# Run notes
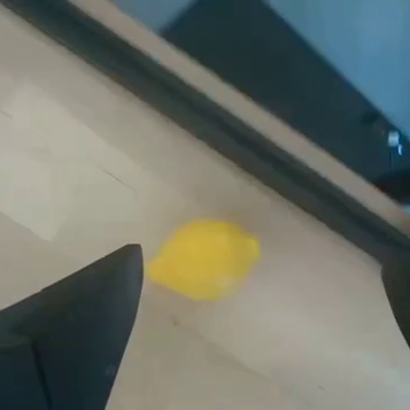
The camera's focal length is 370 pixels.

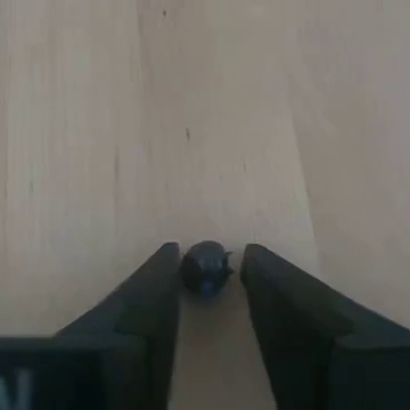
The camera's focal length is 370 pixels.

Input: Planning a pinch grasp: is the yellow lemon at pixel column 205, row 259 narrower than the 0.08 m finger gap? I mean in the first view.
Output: Yes
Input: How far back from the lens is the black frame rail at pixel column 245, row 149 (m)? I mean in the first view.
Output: Close to 0.220 m.
